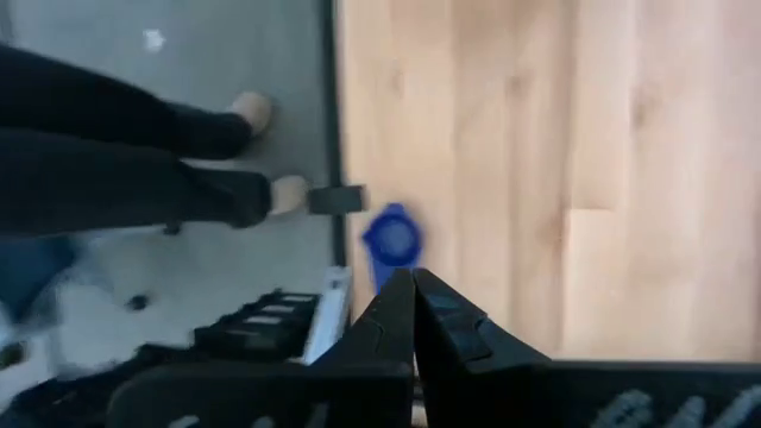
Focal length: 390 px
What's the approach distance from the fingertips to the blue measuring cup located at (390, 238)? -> 0.230 metres
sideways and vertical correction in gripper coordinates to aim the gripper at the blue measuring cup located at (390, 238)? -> right 0.001 metres, then down 0.088 metres
